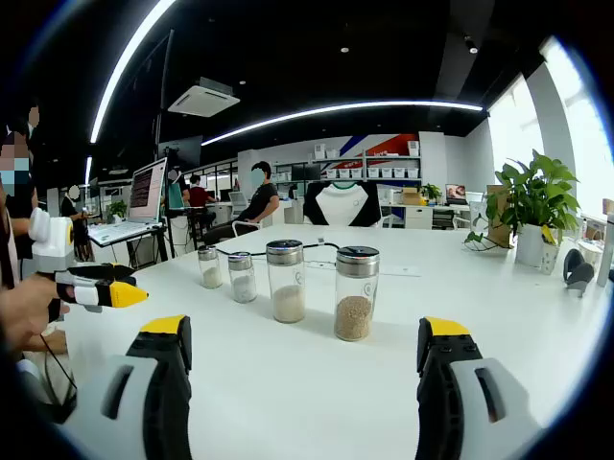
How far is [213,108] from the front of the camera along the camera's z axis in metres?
2.764

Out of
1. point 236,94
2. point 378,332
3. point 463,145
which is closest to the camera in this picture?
point 378,332

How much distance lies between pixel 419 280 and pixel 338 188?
933 millimetres

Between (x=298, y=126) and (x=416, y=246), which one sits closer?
(x=416, y=246)

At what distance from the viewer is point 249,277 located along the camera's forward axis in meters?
0.355

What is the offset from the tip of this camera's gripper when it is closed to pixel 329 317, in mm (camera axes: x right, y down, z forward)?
(30, 88, 177)

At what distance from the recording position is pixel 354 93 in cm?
315.0

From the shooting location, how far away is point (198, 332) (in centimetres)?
25.3

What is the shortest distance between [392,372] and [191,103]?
3620mm

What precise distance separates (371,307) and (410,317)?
4.00 inches

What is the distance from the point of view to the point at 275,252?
0.912ft

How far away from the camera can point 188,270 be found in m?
0.504

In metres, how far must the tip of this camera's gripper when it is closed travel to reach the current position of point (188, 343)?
0.087

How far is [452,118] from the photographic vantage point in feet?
10.860

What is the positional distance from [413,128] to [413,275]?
207.66 inches

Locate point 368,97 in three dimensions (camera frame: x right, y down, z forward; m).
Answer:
(1.292, -2.633, 3.245)

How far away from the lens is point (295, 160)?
5.595 meters

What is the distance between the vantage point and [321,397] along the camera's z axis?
0.153m

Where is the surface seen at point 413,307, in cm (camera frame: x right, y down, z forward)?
(19.6, 13.8, 30.2)

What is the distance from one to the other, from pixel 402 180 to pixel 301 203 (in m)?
2.516

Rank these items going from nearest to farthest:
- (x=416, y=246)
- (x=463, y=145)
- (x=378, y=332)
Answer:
1. (x=378, y=332)
2. (x=416, y=246)
3. (x=463, y=145)

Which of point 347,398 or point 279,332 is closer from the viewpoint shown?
point 347,398

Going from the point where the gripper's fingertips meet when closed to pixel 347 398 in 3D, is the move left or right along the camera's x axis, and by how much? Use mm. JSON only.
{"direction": "right", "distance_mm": 33}

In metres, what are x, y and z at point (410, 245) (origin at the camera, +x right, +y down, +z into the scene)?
(0.392, 0.061, 0.672)

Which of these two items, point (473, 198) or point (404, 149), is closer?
point (473, 198)

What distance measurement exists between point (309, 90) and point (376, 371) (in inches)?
157.71

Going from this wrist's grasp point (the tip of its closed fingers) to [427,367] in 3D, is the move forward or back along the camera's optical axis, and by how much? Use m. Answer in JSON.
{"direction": "back", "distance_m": 0.067}
